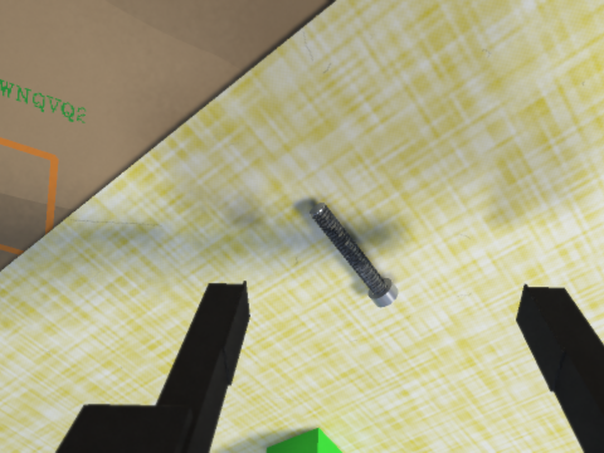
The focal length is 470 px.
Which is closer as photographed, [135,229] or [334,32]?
[334,32]

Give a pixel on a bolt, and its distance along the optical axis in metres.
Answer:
[355,256], 0.145 metres

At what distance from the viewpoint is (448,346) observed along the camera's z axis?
17.1 centimetres

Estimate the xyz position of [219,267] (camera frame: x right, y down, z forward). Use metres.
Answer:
(-0.028, 0.014, 0.160)

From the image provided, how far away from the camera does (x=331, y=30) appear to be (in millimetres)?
120

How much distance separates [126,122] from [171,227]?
3.5 cm

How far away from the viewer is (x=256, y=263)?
0.16m

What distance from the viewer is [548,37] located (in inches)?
4.59

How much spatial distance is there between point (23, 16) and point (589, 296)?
0.19 metres

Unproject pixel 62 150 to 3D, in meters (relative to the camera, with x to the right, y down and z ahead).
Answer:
(-0.072, -0.023, 0.144)

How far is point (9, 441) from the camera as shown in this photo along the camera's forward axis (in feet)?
0.70

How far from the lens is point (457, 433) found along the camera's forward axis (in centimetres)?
19.5

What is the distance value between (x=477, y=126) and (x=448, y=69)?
0.061 ft

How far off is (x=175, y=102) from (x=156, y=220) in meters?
0.04

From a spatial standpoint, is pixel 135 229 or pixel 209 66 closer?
pixel 209 66

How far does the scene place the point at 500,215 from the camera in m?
0.14

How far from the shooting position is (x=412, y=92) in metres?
0.13
